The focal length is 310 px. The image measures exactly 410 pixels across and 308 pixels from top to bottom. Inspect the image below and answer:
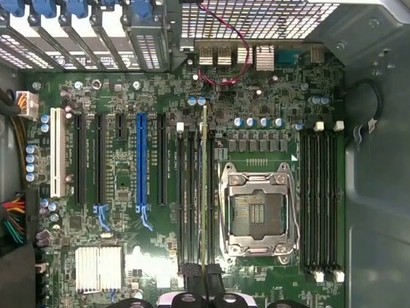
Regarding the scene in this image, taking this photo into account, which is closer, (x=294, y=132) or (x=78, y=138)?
(x=78, y=138)

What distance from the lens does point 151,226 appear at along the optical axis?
12.16 inches

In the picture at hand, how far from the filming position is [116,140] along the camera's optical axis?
0.308 meters

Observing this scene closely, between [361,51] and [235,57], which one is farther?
[235,57]

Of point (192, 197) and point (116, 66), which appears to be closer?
point (116, 66)

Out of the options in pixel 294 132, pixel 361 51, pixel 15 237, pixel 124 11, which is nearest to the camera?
pixel 124 11

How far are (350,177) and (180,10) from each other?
0.751ft

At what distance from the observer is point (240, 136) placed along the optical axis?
318 millimetres

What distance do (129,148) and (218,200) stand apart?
4.07 inches

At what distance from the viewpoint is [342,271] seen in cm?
31.3

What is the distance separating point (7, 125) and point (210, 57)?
202mm

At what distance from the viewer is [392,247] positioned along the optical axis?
25.7 centimetres

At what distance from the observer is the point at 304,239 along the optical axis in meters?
0.319

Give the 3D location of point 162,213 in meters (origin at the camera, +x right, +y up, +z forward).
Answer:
(-0.043, -0.060, 0.311)

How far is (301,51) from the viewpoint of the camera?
12.26 inches

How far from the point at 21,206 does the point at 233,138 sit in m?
0.211

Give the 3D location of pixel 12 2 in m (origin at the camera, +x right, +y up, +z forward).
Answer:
(-0.119, 0.094, 0.186)

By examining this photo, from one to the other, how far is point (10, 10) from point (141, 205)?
18.9cm

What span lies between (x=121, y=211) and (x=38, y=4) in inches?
7.65

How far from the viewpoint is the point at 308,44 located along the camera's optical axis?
29.7cm

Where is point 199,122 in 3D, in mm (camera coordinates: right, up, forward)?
(-6, 32, 314)

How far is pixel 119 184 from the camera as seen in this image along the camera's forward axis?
30.8 cm

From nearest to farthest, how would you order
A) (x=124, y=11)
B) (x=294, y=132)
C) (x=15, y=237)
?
1. (x=124, y=11)
2. (x=15, y=237)
3. (x=294, y=132)
